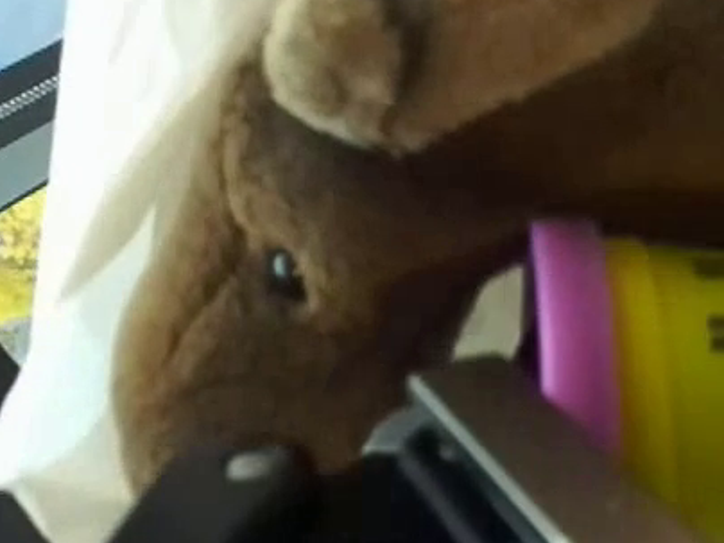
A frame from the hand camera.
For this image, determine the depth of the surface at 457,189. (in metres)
roughly 0.147 m

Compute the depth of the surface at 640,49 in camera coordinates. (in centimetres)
roughly 13.7 cm

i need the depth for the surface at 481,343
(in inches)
roughly 6.3 in

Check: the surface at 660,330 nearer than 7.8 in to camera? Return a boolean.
true

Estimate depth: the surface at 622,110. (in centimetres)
roughly 14.1 cm

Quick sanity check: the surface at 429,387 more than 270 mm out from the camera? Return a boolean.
false

